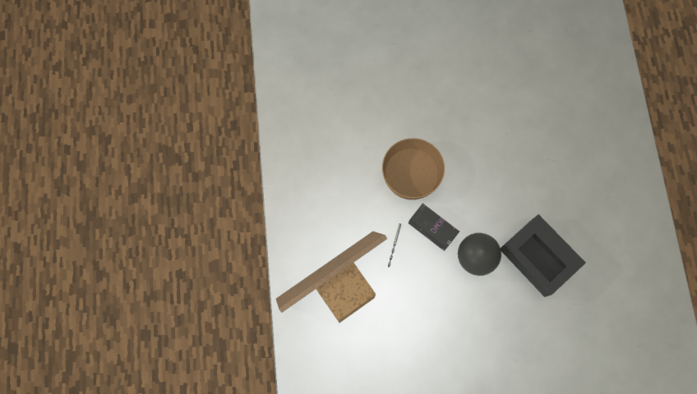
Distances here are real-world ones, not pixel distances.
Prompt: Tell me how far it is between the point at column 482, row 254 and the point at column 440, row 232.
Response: 6.6 centimeters

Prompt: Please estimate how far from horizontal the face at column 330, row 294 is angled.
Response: 0 degrees

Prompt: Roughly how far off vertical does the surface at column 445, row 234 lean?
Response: 90 degrees

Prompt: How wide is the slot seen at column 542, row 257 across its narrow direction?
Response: 3.2 centimeters

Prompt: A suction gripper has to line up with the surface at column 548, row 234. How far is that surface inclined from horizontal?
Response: 0 degrees

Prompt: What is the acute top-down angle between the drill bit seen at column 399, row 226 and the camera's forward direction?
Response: 18 degrees

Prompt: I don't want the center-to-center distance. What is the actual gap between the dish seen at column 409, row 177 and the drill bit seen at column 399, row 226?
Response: 3.5 centimeters

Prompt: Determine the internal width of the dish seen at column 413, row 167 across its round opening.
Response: 8.3 centimeters

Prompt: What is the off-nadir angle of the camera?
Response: 14 degrees

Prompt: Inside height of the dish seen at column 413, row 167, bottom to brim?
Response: 2.9 centimeters

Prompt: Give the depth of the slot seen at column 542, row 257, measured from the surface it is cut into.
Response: 1.7 centimeters

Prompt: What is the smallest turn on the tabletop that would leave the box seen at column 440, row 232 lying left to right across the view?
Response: 39 degrees

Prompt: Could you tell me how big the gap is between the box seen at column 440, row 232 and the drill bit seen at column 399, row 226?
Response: 0.9 centimeters

